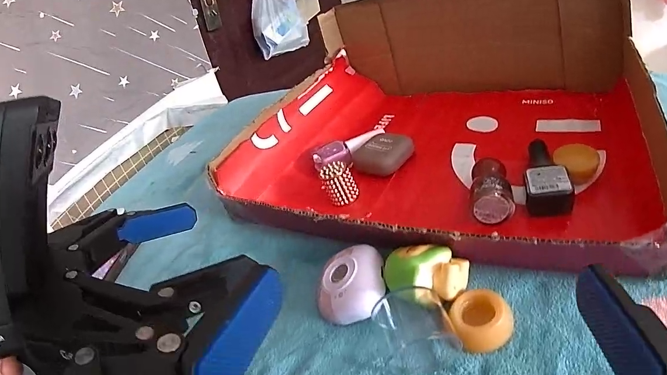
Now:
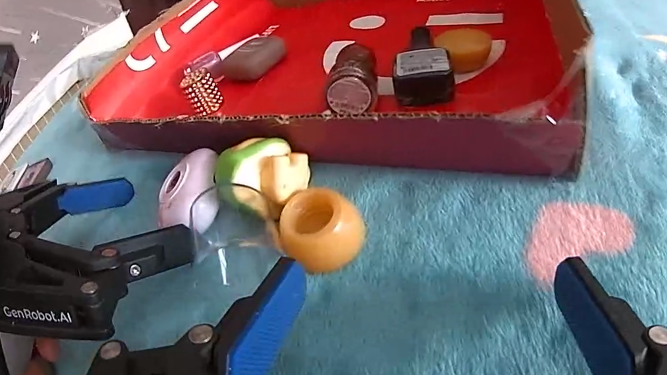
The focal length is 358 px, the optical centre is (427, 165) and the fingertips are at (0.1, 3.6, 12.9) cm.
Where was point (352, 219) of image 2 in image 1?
[508, 315]
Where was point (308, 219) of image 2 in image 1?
[474, 314]
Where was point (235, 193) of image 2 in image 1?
[415, 293]
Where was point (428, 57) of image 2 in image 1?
[553, 176]
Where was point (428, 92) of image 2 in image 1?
[554, 206]
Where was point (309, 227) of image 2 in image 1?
[477, 321]
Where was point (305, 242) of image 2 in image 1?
[474, 332]
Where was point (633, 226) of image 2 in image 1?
out of view
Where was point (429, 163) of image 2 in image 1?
[557, 266]
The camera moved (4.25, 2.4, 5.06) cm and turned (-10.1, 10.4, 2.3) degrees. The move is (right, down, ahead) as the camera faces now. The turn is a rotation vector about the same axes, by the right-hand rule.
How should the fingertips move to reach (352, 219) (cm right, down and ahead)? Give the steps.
Match in image 1: (508, 315)
Lens distortion: too large to triangulate
Depth by eye ~ 14.0 cm
Right of the camera = (x - centre x) * depth / focal length = (352 - 427) * 14.0 / 358 = -2.9 cm
Down from the camera = (y - centre y) * depth / focal length = (219 - 165) * 14.0 / 358 = 2.1 cm
Offset = (right, down, depth) - fingertips = (-2.9, 2.1, 14.0) - (0.1, 3.6, 12.9) = (-3.0, -1.5, 1.1) cm
Is that point where the fingertips would close? maybe
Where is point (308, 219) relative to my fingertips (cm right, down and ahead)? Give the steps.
Match in image 1: (474, 314)
Lens distortion: too large to triangulate
Depth by eye ~ 14.1 cm
Right of the camera ~ -4.9 cm
Down from the camera ~ 2.3 cm
Offset = (right, down, depth) - fingertips = (-4.9, 2.3, 14.1) - (0.1, 3.6, 12.9) = (-5.0, -1.3, 1.2) cm
Is that point where the fingertips would close? no
